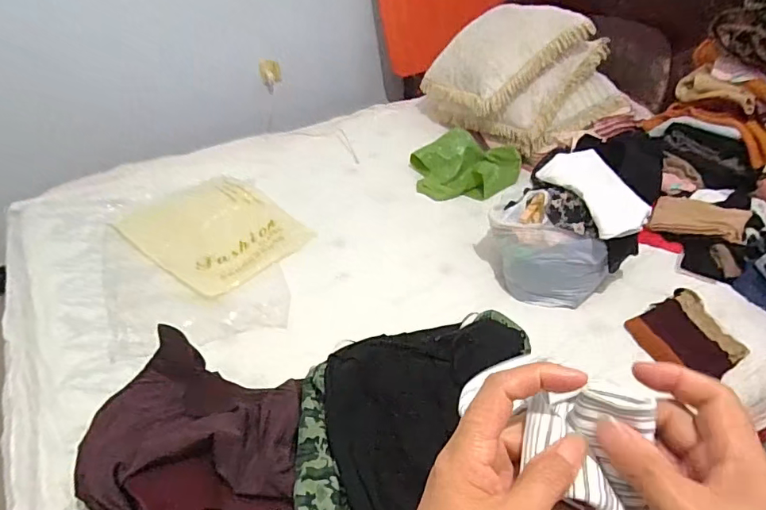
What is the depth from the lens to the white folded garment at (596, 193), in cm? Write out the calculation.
Edge pixels: (555, 154), (636, 233)
True span across the line of sight: about 25.9 cm
Span in pixels = sqrt((636 - 555)^2 + (233 - 154)^2) = 113 px
Focal length: about 510 px
Depth = focal length * true span / span in pixels = 510 * 25.9 / 113 = 116.9 cm
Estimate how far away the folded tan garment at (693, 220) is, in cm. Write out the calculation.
Edge pixels: (652, 211), (746, 225)
True span across the line of sight: about 26.0 cm
Span in pixels = sqrt((746 - 652)^2 + (225 - 211)^2) = 95 px
Depth = focal length * true span / span in pixels = 510 * 26.0 / 95 = 139.6 cm
